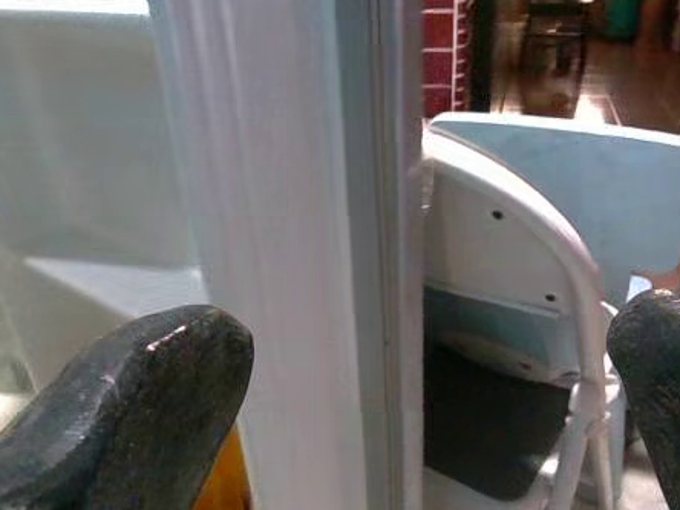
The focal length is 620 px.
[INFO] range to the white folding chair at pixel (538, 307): 19.9 in.
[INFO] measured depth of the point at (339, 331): 14.5 in.
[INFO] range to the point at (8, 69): 20.9 in.
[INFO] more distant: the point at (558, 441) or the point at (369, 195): The point at (558, 441).
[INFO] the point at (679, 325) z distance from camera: 3.2 in.
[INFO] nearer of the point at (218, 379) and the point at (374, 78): The point at (218, 379).
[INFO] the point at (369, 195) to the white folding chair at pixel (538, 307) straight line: 9.4 in.
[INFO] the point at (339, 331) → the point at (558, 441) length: 13.6 in.
